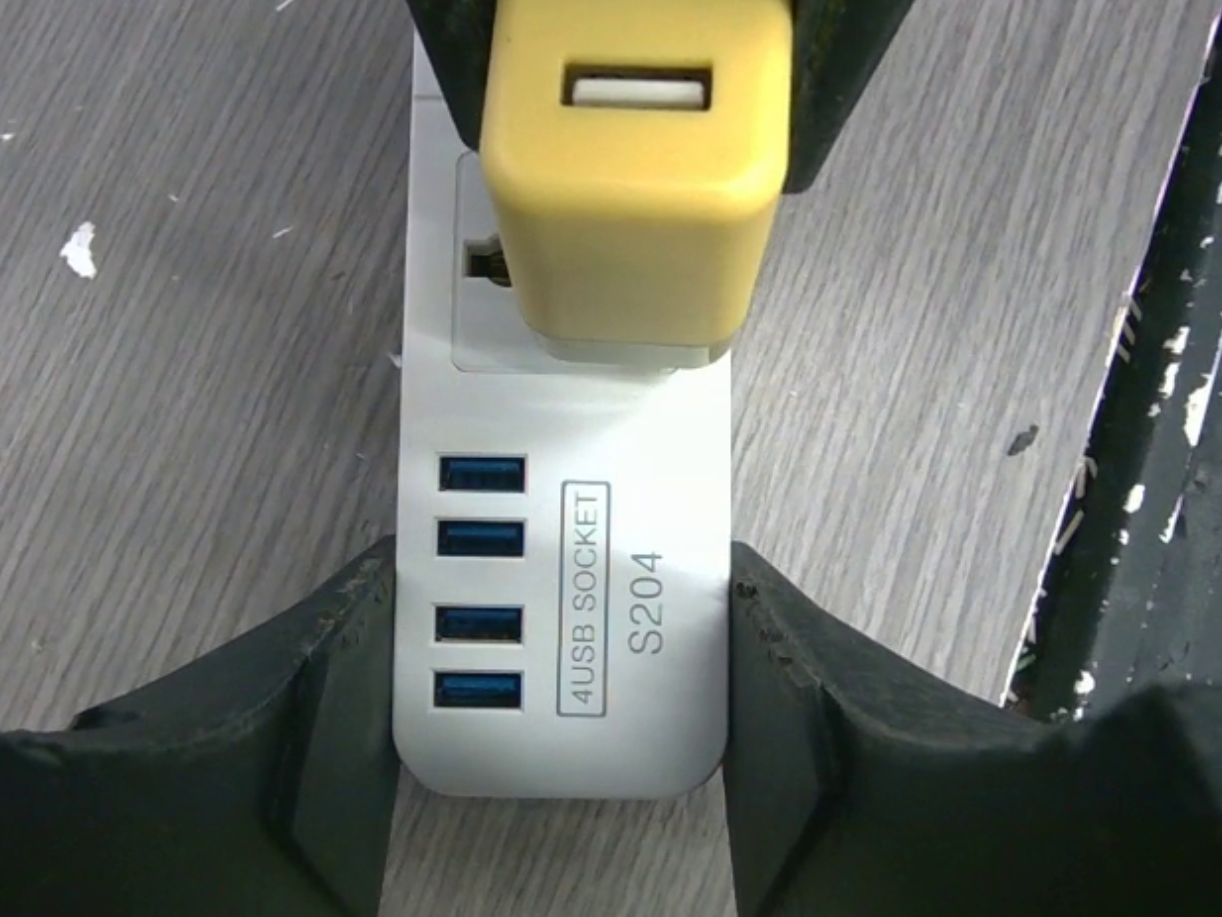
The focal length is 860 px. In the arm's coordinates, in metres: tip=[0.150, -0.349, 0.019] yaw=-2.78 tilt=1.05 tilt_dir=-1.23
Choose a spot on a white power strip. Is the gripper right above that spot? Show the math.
White power strip: pixel (563, 456)
Spot straight below the gripper: (557, 563)
Gap right in the picture ~ 0.000 m
Gap up in the picture ~ 0.014 m
Picture right, in the arm's axes = (cos(yaw), sin(yaw)) = (cos(-2.78), sin(-2.78)) = (-0.935, -0.354)
Picture up, in the arm's axes = (-sin(yaw), cos(yaw)) = (0.354, -0.935)
Move = gap right * picture right + gap up * picture up = 0.000 * (-0.935, -0.354) + 0.014 * (0.354, -0.935) = (0.005, -0.013) m
Target = tip + move = (0.150, -0.349) + (0.005, -0.013) = (0.155, -0.362) m
Distance to move = sqrt(0.005**2 + (-0.013)**2) = 0.014 m
Lined up (within 0.02 m)? 0.014 < 0.02, so yes
